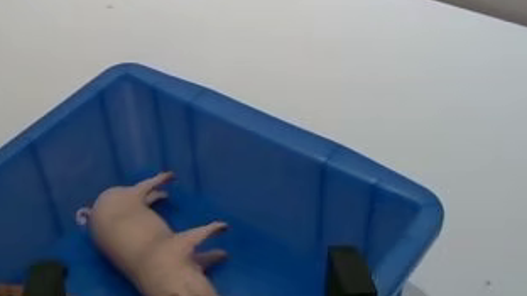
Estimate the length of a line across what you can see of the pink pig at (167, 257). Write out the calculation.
Real span ≈ 5.0 cm
Endpoints: (134, 282), (217, 221)
Span in pixels = √((217 - 134)² + (282 - 221)²) = 103 px
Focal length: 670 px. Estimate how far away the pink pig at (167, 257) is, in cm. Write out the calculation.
Distance from the camera = focal length · real span / span in pixels = 670 · 5.0 / 103 = 32.5 cm
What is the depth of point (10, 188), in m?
0.309
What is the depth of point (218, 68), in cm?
45.9
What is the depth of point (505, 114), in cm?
39.5
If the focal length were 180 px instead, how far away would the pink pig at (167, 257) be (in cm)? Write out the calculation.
Distance from the camera = focal length · real span / span in pixels = 180 · 5.0 / 103 = 8.7 cm
